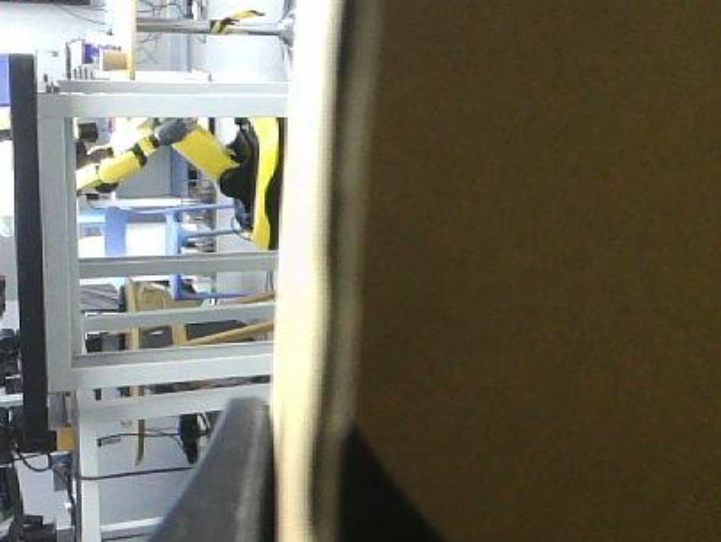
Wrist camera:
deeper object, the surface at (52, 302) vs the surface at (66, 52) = The surface at (66, 52)
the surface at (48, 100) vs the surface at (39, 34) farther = The surface at (39, 34)
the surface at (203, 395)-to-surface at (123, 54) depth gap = 1.2 m
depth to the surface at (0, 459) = 1.9 m
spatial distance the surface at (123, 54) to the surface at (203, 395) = 1.7 m
